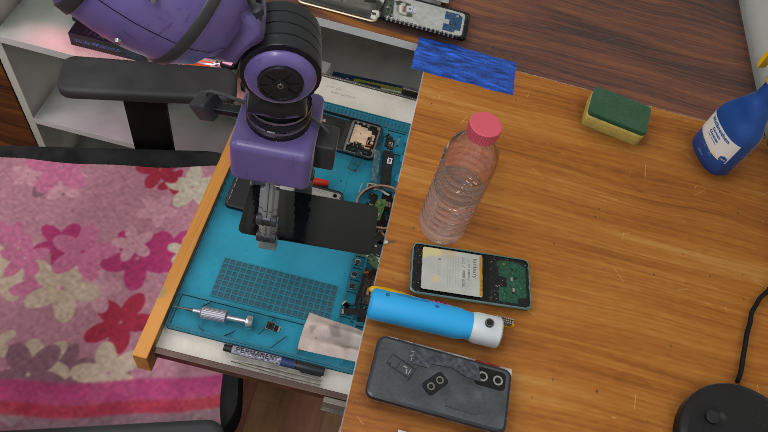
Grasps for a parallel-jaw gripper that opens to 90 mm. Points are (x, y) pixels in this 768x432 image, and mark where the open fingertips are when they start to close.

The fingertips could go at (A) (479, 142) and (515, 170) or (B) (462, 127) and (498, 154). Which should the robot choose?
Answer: B

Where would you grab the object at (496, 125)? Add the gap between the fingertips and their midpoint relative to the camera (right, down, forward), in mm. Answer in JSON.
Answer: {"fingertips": [[454, 132], [502, 152]], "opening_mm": 58, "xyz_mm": [105, -82, 719]}

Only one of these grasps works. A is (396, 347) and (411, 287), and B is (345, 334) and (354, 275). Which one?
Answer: A

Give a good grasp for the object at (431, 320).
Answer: [[418, 291], [448, 356]]

